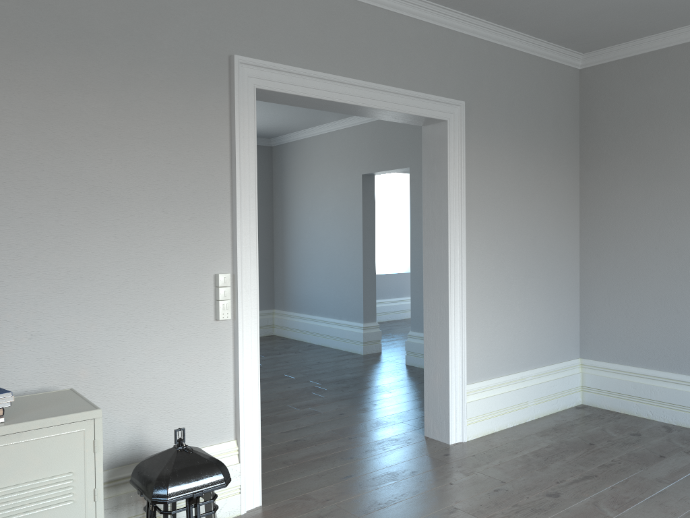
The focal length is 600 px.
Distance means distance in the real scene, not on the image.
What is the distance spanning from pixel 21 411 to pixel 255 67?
5.97 feet

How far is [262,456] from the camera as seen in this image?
3650 millimetres

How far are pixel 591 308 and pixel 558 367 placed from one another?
546 millimetres

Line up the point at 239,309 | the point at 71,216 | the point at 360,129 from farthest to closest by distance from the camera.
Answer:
the point at 360,129, the point at 239,309, the point at 71,216

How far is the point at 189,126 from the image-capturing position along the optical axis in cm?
274

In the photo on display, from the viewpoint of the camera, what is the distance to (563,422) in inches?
168

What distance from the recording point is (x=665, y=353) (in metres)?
4.27

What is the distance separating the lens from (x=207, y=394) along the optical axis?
9.21 ft

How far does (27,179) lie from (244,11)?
130 cm

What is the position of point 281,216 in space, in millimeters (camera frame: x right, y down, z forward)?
(-871, -528, 8257)

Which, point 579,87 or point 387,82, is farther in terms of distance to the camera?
point 579,87

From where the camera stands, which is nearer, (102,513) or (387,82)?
(102,513)

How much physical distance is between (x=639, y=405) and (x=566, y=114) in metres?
2.25

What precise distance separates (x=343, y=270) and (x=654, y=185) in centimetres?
372

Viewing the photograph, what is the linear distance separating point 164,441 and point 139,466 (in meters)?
0.40

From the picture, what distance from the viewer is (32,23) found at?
91.9 inches

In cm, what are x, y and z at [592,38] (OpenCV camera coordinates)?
(177, -155, 427)

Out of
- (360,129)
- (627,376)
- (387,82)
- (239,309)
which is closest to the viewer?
(239,309)

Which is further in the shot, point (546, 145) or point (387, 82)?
point (546, 145)

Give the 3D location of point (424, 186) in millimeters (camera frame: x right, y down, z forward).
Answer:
(529, -454, 3955)

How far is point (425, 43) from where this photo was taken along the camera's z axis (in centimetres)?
367

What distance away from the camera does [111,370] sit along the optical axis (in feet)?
8.32

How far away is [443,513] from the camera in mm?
2868
